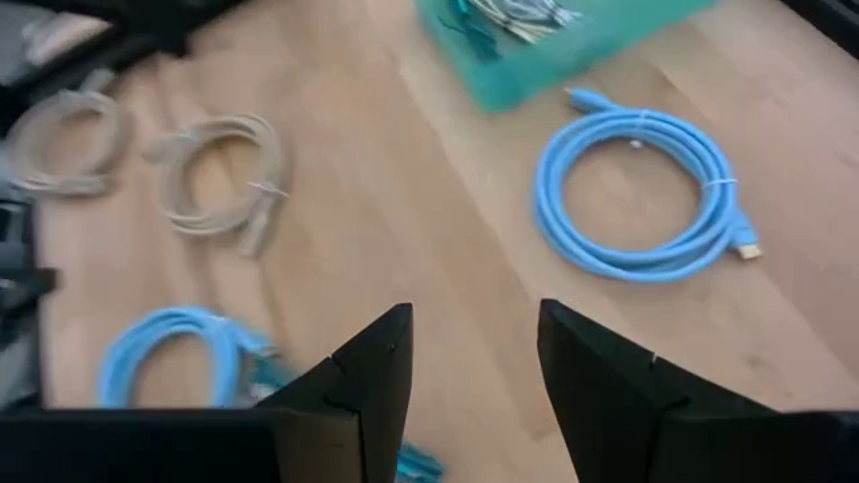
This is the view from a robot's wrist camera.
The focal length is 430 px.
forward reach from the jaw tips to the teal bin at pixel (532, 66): 28.8 cm
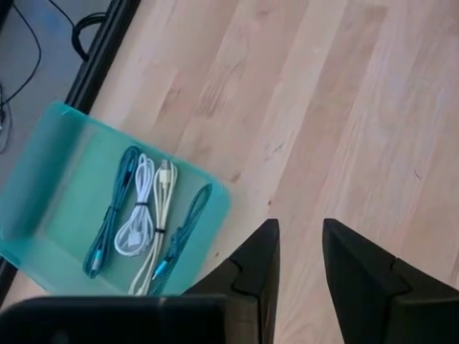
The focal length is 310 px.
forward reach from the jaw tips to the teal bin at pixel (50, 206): 28.9 cm
